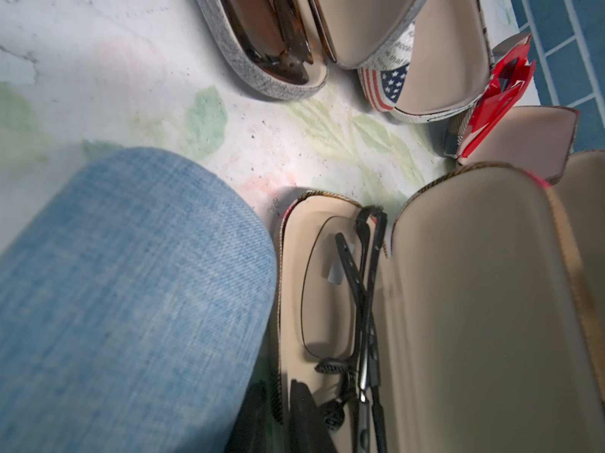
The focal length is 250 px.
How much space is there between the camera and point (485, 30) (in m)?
0.171

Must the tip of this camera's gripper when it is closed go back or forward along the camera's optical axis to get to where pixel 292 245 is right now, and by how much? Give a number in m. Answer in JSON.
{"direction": "forward", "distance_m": 0.022}

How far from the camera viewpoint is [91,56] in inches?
3.48

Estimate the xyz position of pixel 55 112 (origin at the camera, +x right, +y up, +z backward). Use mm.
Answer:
(-82, 36, -79)

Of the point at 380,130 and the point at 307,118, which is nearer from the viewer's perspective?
the point at 307,118

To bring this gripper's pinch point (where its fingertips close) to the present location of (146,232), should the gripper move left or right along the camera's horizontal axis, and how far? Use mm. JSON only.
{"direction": "left", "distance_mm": 29}

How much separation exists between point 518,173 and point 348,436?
0.360ft

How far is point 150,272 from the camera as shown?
0.185ft

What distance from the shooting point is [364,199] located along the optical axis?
6.20 inches

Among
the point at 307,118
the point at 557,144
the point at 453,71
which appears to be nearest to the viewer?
the point at 307,118

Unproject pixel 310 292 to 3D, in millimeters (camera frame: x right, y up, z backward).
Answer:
(3, -28, -113)

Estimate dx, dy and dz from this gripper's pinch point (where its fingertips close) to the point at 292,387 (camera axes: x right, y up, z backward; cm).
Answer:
(0.6, 0.3, 0.6)

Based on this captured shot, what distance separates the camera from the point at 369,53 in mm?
121

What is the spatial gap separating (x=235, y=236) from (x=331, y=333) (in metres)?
0.067

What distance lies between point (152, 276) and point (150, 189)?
0.072 feet

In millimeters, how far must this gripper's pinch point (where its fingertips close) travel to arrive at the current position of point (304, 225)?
63

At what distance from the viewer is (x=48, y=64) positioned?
8.0 cm

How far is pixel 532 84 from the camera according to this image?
1.413 feet

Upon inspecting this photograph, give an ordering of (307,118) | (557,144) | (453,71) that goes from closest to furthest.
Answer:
(307,118), (453,71), (557,144)

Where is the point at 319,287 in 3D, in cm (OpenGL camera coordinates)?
(0.7, -2.7, -11.8)

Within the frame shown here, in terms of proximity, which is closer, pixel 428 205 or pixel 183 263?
pixel 183 263

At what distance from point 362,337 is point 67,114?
136mm

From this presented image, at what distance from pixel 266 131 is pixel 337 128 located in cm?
4.9

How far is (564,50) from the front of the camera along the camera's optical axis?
0.462m

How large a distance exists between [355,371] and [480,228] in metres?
0.071

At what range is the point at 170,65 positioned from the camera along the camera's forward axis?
10.4 cm
